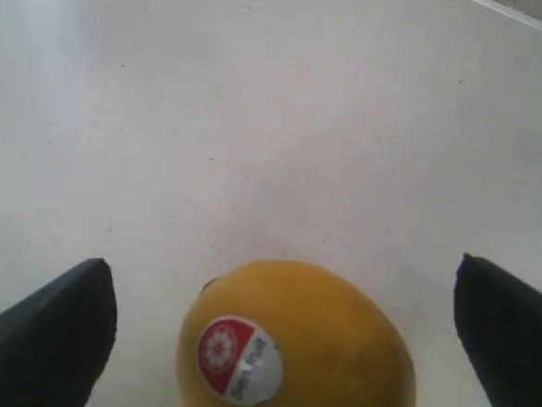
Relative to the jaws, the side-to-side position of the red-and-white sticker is 1.1 cm to the left.
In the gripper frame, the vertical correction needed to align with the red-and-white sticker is 0.2 cm down.
